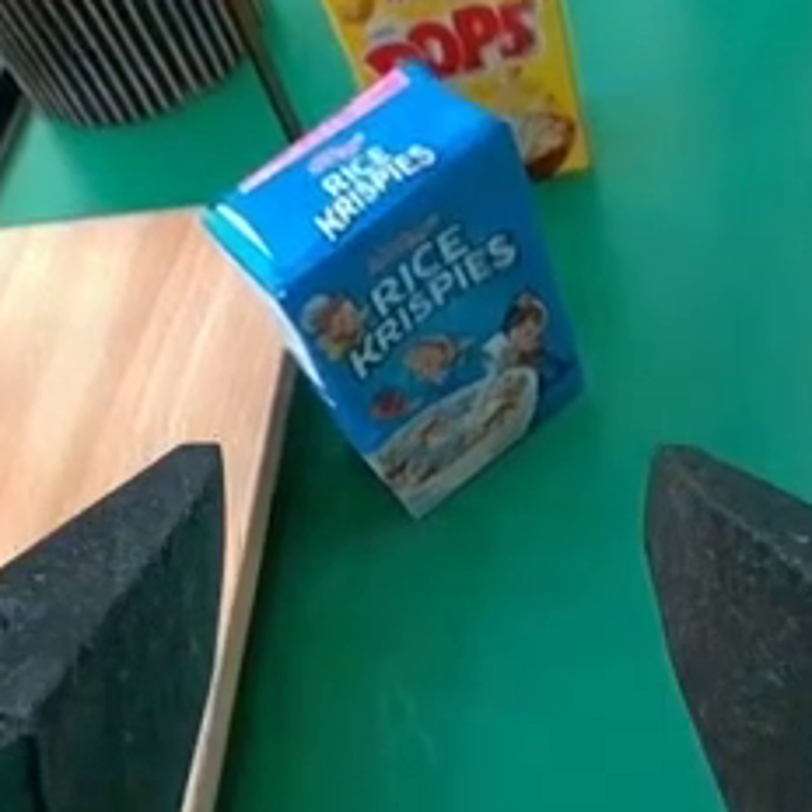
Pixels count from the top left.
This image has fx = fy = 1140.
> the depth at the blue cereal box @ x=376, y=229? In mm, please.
277 mm
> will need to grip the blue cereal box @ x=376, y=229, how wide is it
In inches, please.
2.9 in
